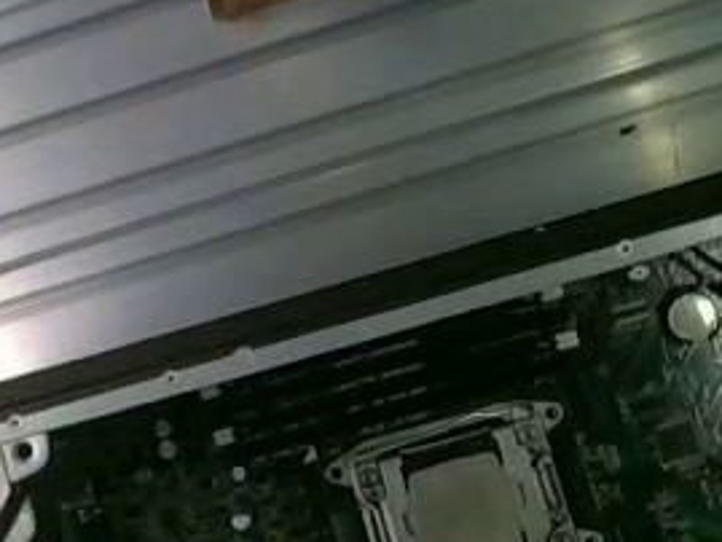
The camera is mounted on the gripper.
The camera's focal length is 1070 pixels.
- If I'm looking through this camera, how far away is the silver cpu cover seen at (543, 476) (inches)? No need to be exact. Digits only.
= 18
- If I'm looking through this camera, how far away is point (471, 414) (inches)? No need to be exact. Digits only.
= 18
- If I'm looking through this camera, how far away is point (602, 500) (inches)? No need to be exact. Digits only.
= 18
- If I'm looking through this camera, how far away is point (436, 390) (inches)? No need to be exact. Digits only.
= 18
- If I'm looking through this camera, how far away is point (186, 25) (inches)? No need to be exact. Digits only.
= 20
- If I'm looking through this camera, how far away is point (385, 143) (inches)? No need to be exact. Digits only.
= 20
- I want to know how far point (301, 25) is from the camera. Report lengths in inches. No need to be exact. Digits only.
= 20
- What's the distance to point (675, 452) from the camera position (inches)? No need to be exact. Digits only.
= 18
